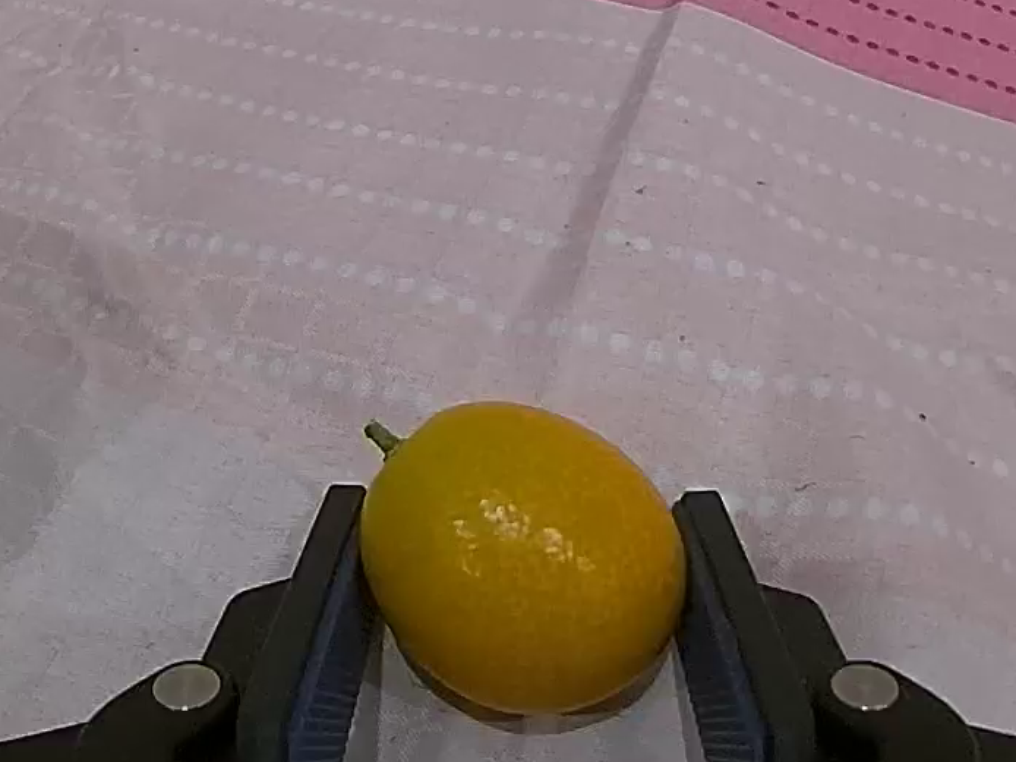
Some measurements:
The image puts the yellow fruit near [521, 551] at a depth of 3.7 inches.
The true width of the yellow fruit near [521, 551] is 1.4 inches.
